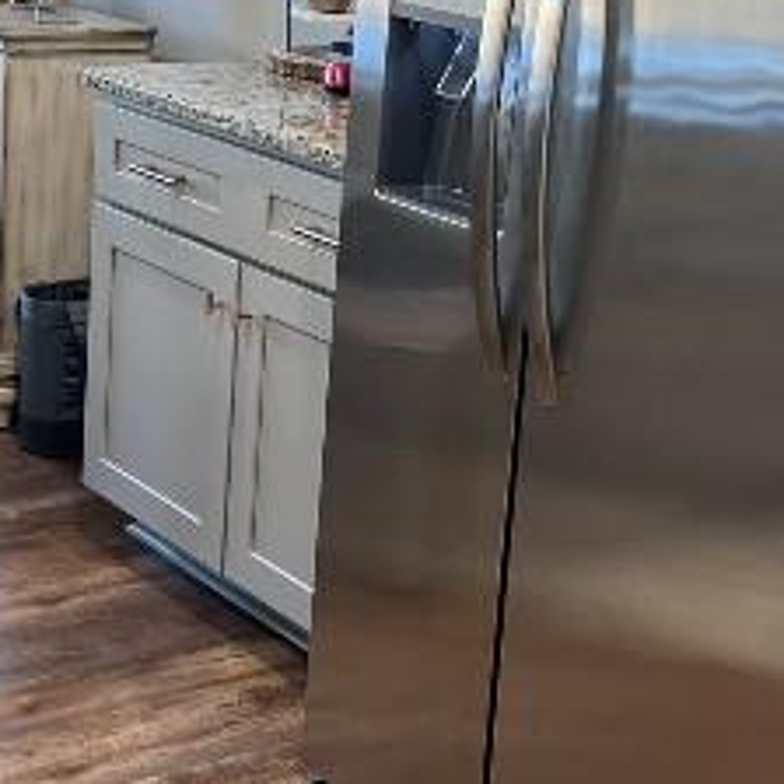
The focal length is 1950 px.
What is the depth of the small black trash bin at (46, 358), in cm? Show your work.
Opposite edges: (54, 281), (51, 457)
True size ≈ 37.8 cm
Apparent size = √((54 - 51)² + (457 - 281)²) = 176 px
Depth = focal length · true size / apparent size = 1950 · 37.8 / 176 = 418.8 cm
